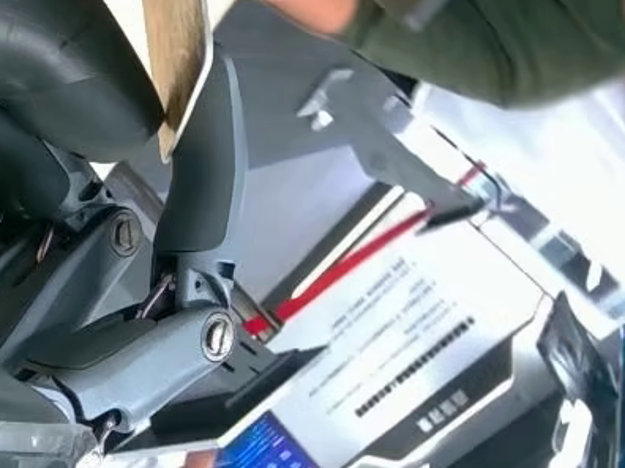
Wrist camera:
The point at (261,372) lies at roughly 148cm from the camera.
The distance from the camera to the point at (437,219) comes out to 360cm.
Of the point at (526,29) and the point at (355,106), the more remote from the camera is the point at (355,106).
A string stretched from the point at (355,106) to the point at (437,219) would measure 73cm.
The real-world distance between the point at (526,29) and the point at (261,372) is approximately 94cm.
